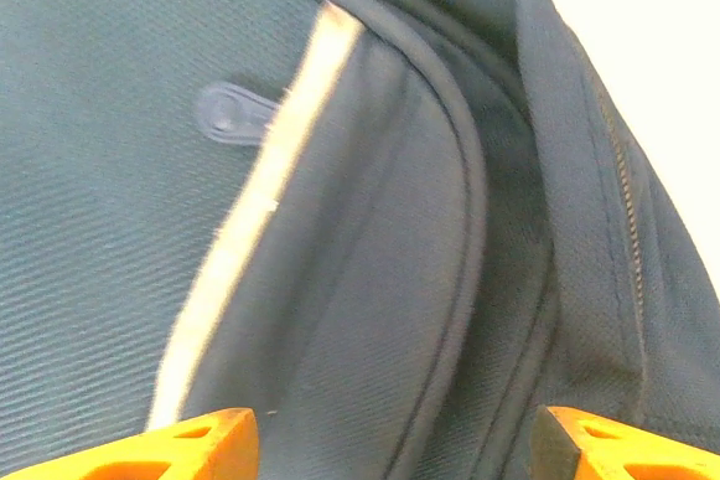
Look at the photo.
Straight-line range from the fingertips to the bag located at x=372, y=271: four centimetres.
